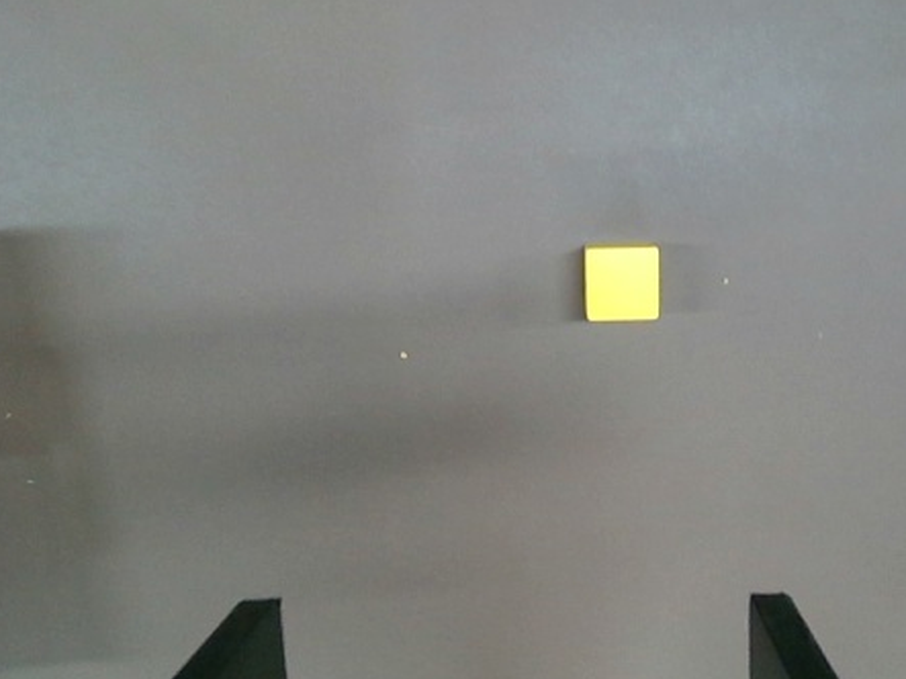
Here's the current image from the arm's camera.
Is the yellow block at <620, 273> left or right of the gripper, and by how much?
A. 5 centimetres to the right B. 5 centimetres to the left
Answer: A.
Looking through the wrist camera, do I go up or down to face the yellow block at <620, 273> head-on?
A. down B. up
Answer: B.
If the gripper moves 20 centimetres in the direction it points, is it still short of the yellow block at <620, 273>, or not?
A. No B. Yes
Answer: B.
